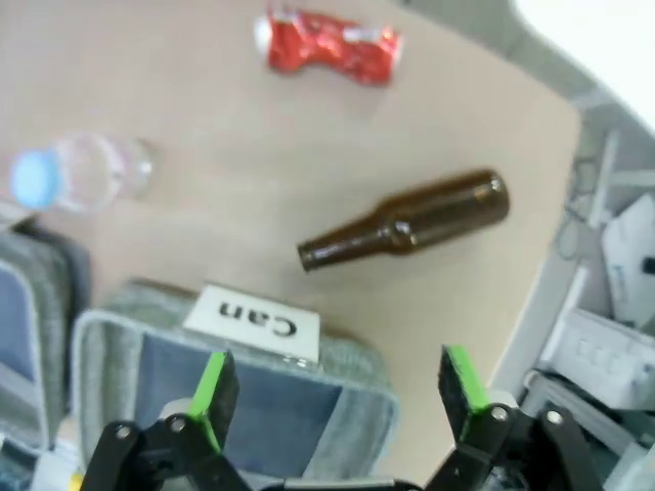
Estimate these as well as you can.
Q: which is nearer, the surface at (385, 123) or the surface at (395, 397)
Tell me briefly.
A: The surface at (395, 397), by the look of it.
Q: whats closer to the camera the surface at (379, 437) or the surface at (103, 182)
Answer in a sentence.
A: The surface at (103, 182) is closer to the camera.
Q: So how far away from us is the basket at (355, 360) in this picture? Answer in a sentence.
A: I'd estimate 30.8 centimeters.
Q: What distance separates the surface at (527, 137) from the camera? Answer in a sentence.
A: The camera is 34.8 centimeters from the surface at (527, 137).
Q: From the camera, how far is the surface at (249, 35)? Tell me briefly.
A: Depth: 31.2 centimeters.
